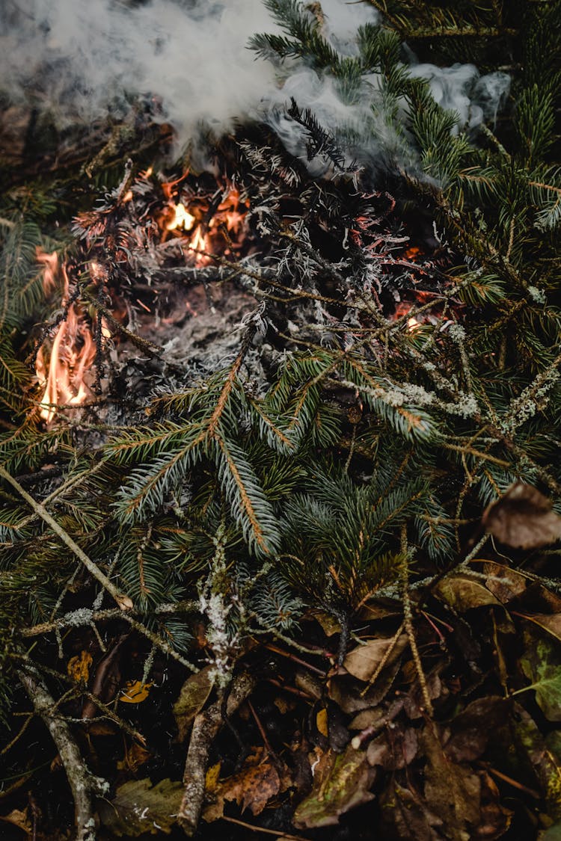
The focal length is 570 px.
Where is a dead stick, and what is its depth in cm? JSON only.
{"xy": [410, 621], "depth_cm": 48.6}
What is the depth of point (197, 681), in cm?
56.2
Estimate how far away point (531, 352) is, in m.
0.572
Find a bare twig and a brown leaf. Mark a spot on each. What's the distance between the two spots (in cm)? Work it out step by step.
Bare twig: pixel (203, 747), depth ~ 52.1 cm
Brown leaf: pixel (250, 786), depth ~ 51.1 cm
Difference in the image plane ~ 5.2 cm
Depth difference = 52.1 - 51.1 = 1.0 cm
Straight-line distance = sqrt(difference in the image plane**2 + depth difference**2) = sqrt(5.2**2 + 1.0**2) = 5.3 cm
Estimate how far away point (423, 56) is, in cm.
69.9
